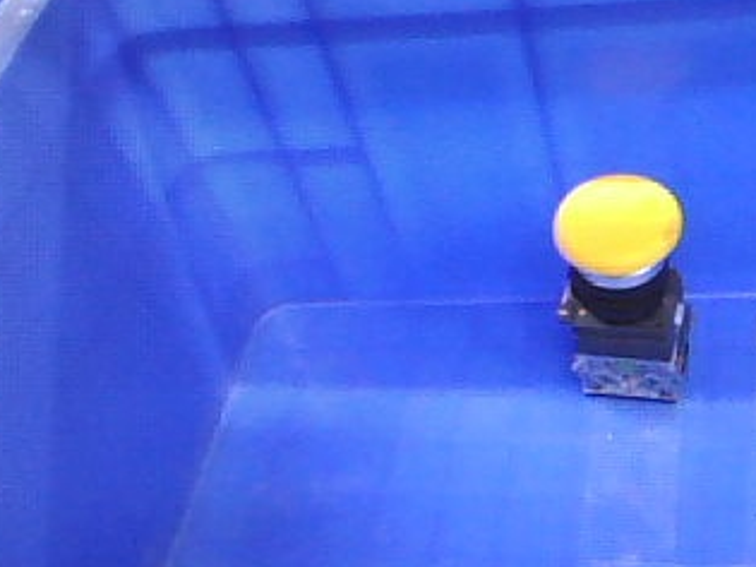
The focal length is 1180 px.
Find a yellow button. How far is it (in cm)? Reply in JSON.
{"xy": [615, 222], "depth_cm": 35.4}
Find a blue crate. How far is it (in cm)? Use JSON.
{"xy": [190, 296], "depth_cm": 41.9}
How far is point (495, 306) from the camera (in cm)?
44.8
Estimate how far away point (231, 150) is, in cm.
40.7
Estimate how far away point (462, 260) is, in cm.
43.4
